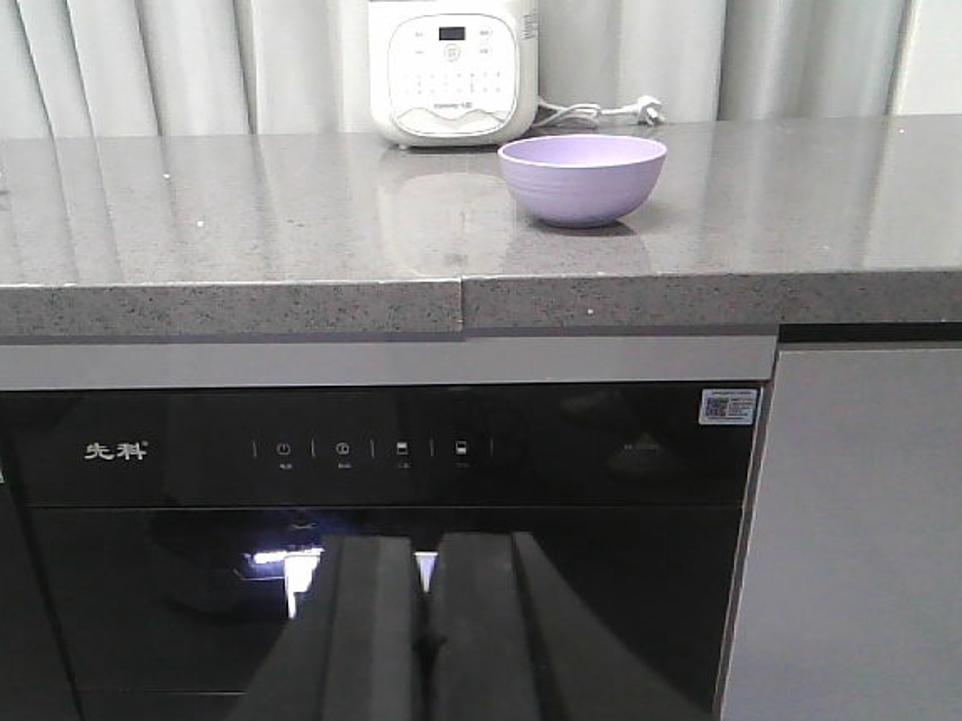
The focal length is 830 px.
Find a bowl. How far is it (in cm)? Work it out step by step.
Position in the image: (572, 180)
Edges: (506, 181), (656, 181)
Apparent size = 656 − 506 = 150 px
Physical size ≈ 11.7 cm
Depth = focal length × physical size / apparent size = 830 × 11.7 / 150 = 64.7 cm
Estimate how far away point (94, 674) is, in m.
0.778
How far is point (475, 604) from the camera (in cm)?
9.7
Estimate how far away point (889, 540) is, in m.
0.666
